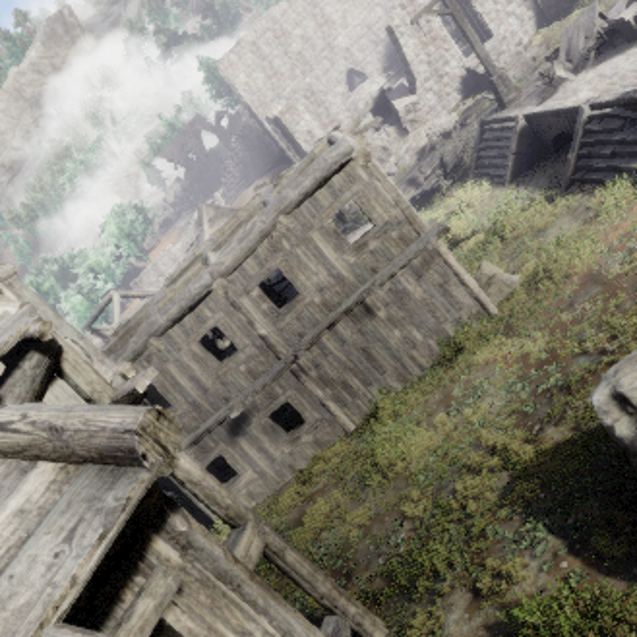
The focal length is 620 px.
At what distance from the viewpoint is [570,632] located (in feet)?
25.5

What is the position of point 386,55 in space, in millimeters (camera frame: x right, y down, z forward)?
(5283, -21757, 59807)

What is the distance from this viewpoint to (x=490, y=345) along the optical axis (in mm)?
15129

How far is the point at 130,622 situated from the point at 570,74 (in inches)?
915

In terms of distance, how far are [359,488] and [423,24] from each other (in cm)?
3368

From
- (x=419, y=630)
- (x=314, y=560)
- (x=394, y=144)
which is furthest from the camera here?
(x=394, y=144)

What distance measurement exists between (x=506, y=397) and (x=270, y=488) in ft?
23.0

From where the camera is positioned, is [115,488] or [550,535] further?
[550,535]

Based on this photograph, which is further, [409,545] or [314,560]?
[314,560]

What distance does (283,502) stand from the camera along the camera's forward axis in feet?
51.0

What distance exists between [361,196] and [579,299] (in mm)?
5380

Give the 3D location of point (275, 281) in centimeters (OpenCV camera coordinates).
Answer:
(-174, -120, 2433)

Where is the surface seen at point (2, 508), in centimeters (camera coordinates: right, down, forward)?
(-247, 147, 440)

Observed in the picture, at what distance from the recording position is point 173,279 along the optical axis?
19755 mm

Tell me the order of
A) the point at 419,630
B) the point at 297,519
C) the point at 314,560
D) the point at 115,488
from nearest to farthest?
the point at 115,488 < the point at 419,630 < the point at 314,560 < the point at 297,519

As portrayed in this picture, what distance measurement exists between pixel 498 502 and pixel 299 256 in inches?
303

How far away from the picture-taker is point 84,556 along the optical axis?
3.71 meters

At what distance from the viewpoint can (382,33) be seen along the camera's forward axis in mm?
59416

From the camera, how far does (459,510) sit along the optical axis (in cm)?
1119

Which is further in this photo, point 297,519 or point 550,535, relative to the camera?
point 297,519

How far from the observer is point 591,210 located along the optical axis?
1795 centimetres

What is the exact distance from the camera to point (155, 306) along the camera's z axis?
695 inches

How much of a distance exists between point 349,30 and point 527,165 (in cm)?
3969
